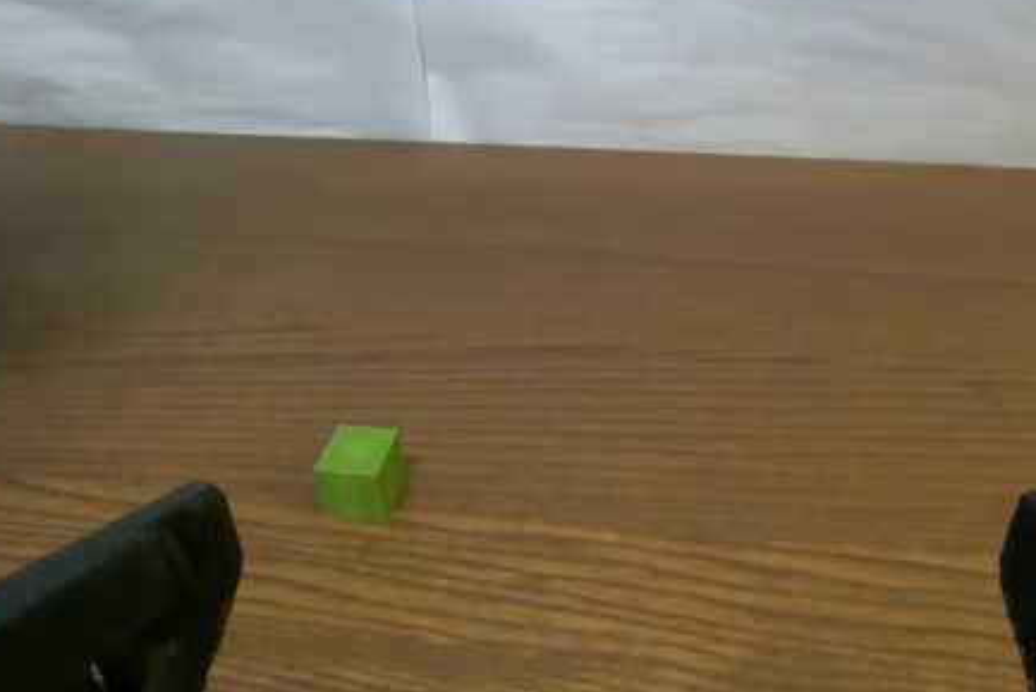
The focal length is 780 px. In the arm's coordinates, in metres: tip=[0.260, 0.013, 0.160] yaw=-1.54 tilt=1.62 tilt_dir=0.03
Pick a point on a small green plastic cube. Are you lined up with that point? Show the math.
Small green plastic cube: at (362, 465)
Going straight down, the gripper lands: below the image
Gap right in the image ≈ -0.111 m
Gap up in the image ≈ 0.152 m
Image right, in the arm's axes = (cos(yaw), sin(yaw)) = (cos(-1.54), sin(-1.54)) = (0.031, -1.000)
Image up, in the arm's axes = (-sin(yaw), cos(yaw)) = (1.000, 0.031)
Move = gap right × image right + gap up × image up = -0.111 × (0.031, -1.000) + 0.152 × (1.000, 0.031) = (0.149, 0.116) m
Goal = tip + move = (0.260, 0.013) + (0.149, 0.116) = (0.409, 0.129) m
Distance to move = √(0.149² + 0.116²) = 0.189 m
Lined up (within 0.02 m)? 0.189 ≥ 0.02, so no
